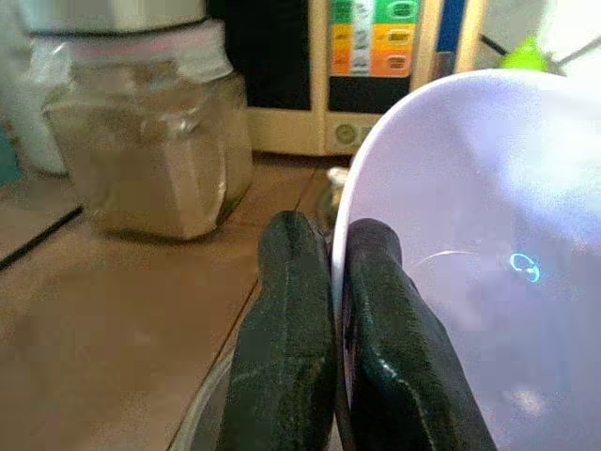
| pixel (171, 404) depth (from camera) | 18.9cm |
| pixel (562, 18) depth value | 39.4cm |
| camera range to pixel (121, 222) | 28.7cm |
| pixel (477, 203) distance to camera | 14.2cm |
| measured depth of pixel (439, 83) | 10.9cm |
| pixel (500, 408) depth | 12.9cm |
